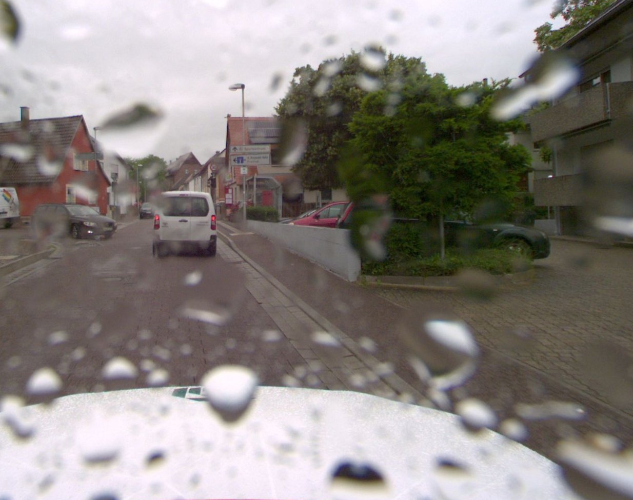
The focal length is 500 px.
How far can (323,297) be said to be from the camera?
7682 mm

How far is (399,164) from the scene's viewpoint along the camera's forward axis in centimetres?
890

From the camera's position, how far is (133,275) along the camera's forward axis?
9358 millimetres

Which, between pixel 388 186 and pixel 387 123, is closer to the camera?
pixel 387 123

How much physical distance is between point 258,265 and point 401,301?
4414 mm

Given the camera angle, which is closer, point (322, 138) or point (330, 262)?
point (330, 262)

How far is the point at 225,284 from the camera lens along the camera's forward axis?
890 cm

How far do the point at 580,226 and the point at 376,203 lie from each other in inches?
705

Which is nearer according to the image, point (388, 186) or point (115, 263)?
point (388, 186)

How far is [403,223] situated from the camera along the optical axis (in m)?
9.27

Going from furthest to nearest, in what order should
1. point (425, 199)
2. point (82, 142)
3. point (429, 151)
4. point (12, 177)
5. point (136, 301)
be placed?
point (82, 142), point (12, 177), point (425, 199), point (429, 151), point (136, 301)

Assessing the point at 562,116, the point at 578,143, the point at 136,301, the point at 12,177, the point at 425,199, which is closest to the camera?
the point at 136,301

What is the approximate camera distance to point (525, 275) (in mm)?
9575

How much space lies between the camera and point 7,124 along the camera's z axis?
111ft

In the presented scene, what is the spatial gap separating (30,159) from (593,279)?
33.9 m

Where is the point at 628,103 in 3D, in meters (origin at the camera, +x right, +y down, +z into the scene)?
(9.55, -4.71, 18.01)

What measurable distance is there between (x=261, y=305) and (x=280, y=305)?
12.6 inches

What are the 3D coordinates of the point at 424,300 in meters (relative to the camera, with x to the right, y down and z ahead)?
(1.41, 0.67, 7.62)

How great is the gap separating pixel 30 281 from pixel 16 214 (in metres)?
22.7

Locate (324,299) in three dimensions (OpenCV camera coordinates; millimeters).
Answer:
(41, 695, 7537)

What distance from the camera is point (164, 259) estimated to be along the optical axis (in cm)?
1226

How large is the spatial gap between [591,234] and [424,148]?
17.4 metres

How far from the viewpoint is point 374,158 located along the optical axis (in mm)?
9494
